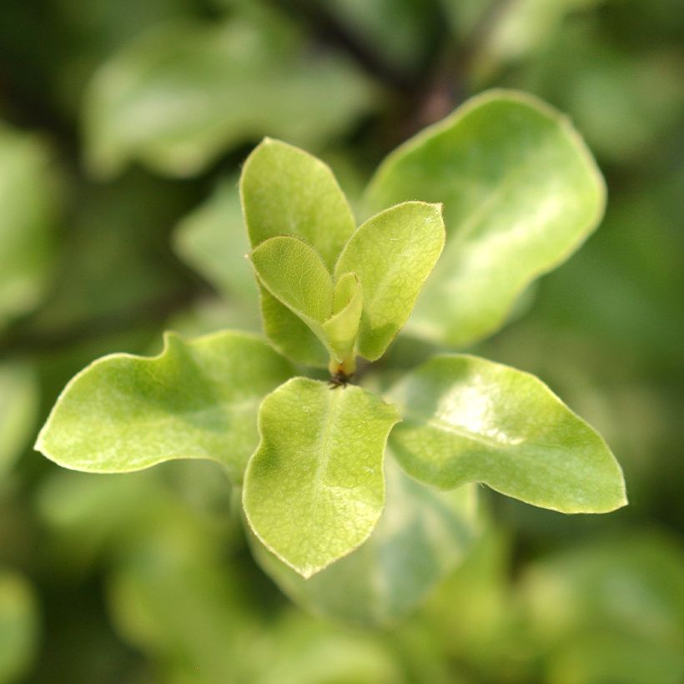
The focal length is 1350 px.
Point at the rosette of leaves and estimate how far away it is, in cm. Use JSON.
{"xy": [349, 317], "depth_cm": 16.5}
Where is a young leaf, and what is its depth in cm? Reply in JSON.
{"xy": [494, 206], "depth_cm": 19.2}
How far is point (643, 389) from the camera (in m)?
0.310
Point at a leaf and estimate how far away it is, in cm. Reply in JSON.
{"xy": [216, 93], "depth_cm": 26.4}
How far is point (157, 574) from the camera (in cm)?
29.0
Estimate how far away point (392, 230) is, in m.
0.165
